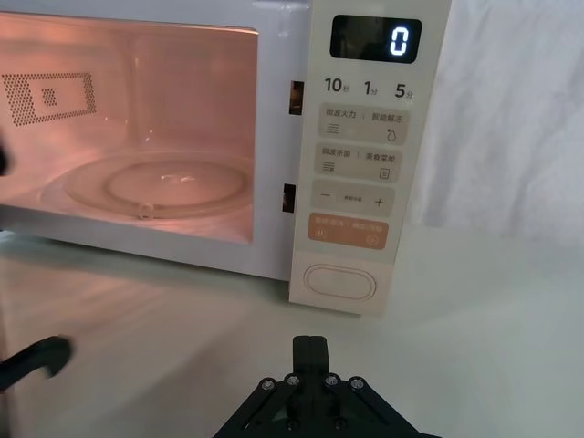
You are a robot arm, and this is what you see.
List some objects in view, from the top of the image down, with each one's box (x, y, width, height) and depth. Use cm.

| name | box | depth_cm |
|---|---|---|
| white microwave oven | [0, 0, 450, 314] | 25.5 |
| white curtain | [410, 0, 174, 245] | 53.3 |

